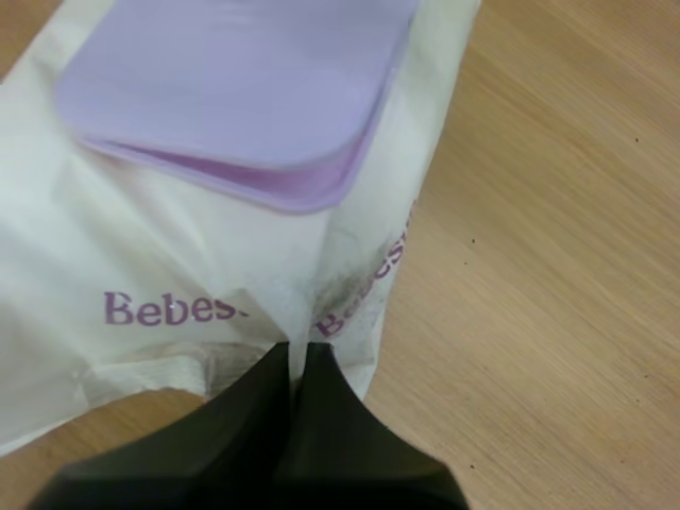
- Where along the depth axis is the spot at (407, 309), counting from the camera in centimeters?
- 16.7 cm
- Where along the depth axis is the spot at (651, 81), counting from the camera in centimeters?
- 27.9 cm
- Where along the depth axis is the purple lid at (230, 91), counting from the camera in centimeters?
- 19.3 cm
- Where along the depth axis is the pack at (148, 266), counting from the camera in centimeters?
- 15.5 cm
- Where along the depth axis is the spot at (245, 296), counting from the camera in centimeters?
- 15.8 cm
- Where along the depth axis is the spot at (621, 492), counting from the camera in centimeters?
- 15.9 cm
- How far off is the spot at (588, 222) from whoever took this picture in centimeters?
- 21.2 cm
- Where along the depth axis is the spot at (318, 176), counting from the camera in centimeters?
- 18.5 cm
